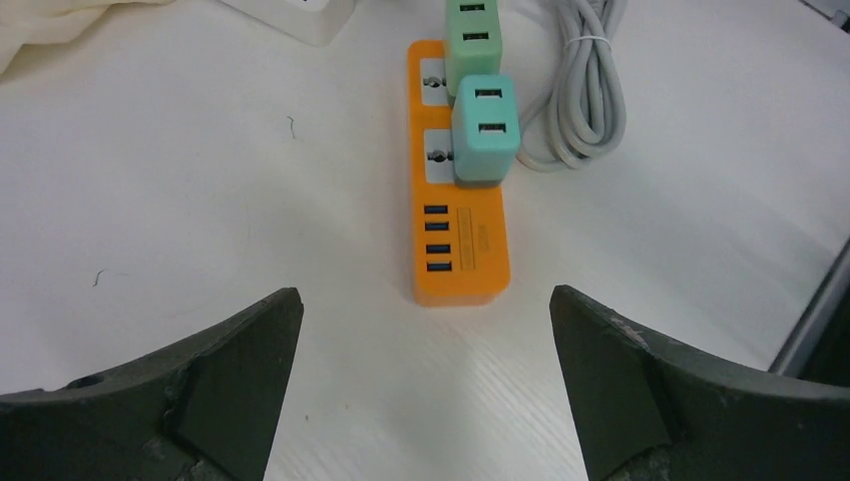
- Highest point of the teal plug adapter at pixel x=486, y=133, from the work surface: 3in
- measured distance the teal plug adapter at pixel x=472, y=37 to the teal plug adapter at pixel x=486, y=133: 2in
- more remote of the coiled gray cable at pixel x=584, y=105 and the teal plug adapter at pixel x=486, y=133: the coiled gray cable
